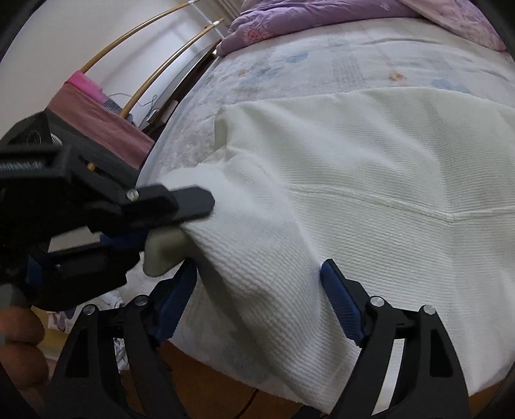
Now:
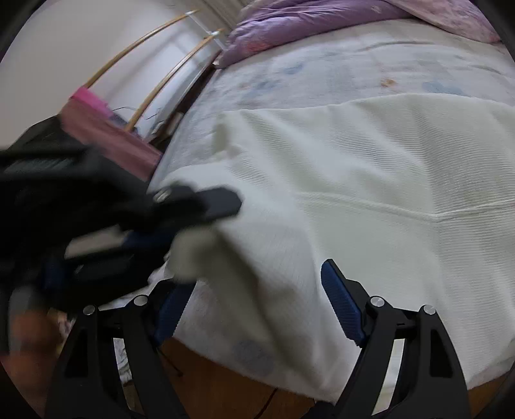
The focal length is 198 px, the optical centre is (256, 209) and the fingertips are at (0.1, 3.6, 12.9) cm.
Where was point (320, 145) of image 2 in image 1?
[327, 134]
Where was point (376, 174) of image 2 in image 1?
[386, 167]
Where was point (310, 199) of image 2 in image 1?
[314, 192]
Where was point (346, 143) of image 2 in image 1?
[355, 133]
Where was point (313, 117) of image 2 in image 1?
[318, 105]
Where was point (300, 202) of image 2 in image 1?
[304, 195]
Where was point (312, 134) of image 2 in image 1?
[318, 123]
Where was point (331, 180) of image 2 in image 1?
[337, 172]
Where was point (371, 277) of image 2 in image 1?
[380, 277]
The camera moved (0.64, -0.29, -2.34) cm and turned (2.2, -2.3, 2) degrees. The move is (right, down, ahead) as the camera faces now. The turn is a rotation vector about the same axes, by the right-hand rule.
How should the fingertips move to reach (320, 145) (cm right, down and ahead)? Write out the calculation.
Same point in image 1: (327, 134)
Lens distortion: too large to triangulate
Depth ≈ 24.5 cm
Right of the camera ≈ 8.6 cm
Down from the camera ≈ -8.6 cm
From the fingertips = (right, down, depth) − fingertips = (8.6, -8.6, 24.5) − (0.1, 3.6, 12.9) = (8.5, -12.2, 11.6) cm
Between the fingers? no
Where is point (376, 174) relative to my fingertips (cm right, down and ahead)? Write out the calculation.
Same point in image 1: (386, 167)
Lens distortion: too large to triangulate
Depth ≈ 19.2 cm
Right of the camera ≈ 13.5 cm
Down from the camera ≈ -4.0 cm
From the fingertips = (right, down, depth) − fingertips = (13.5, -4.0, 19.2) − (0.1, 3.6, 12.9) = (13.4, -7.6, 6.3) cm
Between the fingers? no
